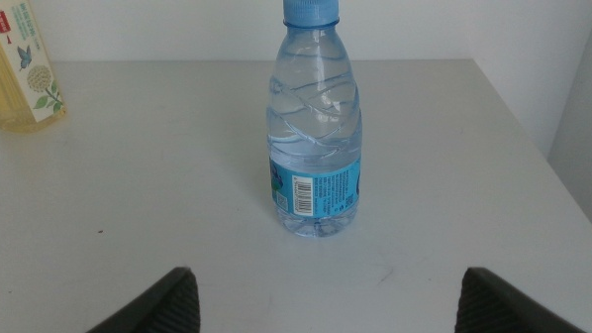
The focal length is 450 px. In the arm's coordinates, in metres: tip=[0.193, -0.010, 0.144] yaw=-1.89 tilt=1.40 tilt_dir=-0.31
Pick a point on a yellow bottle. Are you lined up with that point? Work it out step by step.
Yellow bottle: pixel (19, 69)
Where the gripper would land if it went straight down: below the image
Gap right in the image ≈ -0.285 m
Gap up in the image ≈ 0.338 m
Image right, in the arm's axes = (cos(yaw), sin(yaw)) = (cos(-1.89), sin(-1.89)) = (-0.314, -0.949)
Image up, in the arm's axes = (-sin(yaw), cos(yaw)) = (0.949, -0.314)
Move = gap right × image right + gap up × image up = -0.285 × (-0.314, -0.949) + 0.338 × (0.949, -0.314) = (0.410, 0.164) m
New position = tip + move = (0.193, -0.010) + (0.410, 0.164) = (0.603, 0.154) m
Length of the move = √(0.410² + 0.164²) = 0.442 m
Lined up (within 0.02 m)? 0.442 ≥ 0.02, so no
